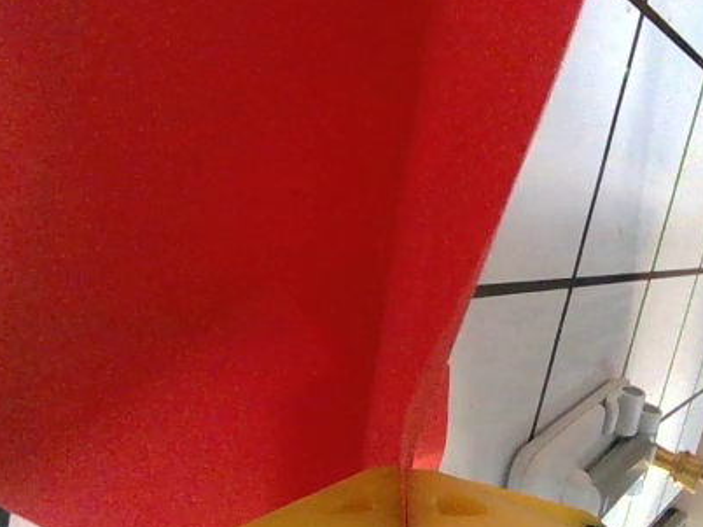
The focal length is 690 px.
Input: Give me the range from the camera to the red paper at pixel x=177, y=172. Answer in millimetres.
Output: Looks like 106 millimetres.
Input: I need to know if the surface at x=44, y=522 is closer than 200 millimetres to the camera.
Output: Yes
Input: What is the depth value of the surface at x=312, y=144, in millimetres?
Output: Its depth is about 123 millimetres.
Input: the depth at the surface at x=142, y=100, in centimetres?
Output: 9.9 centimetres, roughly.
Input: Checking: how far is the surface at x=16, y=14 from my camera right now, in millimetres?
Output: It's about 85 millimetres away.
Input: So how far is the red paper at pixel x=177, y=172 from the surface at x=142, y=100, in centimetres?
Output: ~1.2 centimetres
